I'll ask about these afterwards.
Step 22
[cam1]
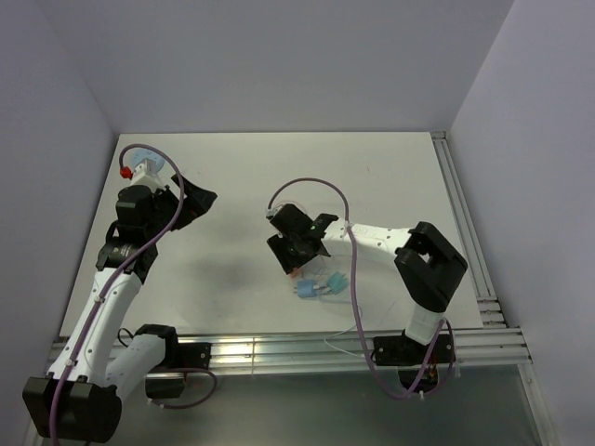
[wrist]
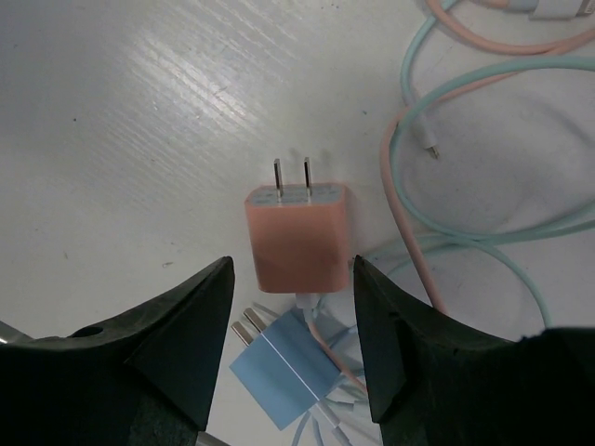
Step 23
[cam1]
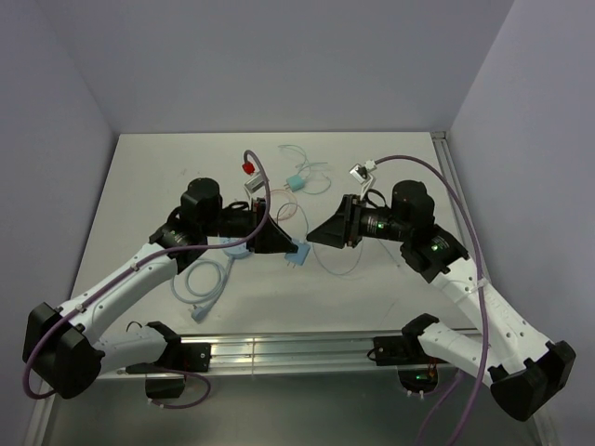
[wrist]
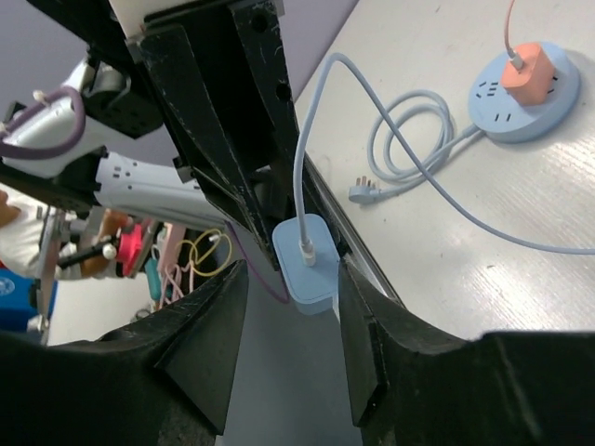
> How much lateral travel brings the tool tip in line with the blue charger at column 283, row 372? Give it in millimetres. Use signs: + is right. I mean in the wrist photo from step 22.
-5
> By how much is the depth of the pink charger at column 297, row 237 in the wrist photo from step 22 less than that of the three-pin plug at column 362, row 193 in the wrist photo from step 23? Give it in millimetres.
382
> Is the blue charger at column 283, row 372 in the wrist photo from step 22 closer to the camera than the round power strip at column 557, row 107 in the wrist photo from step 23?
Yes.
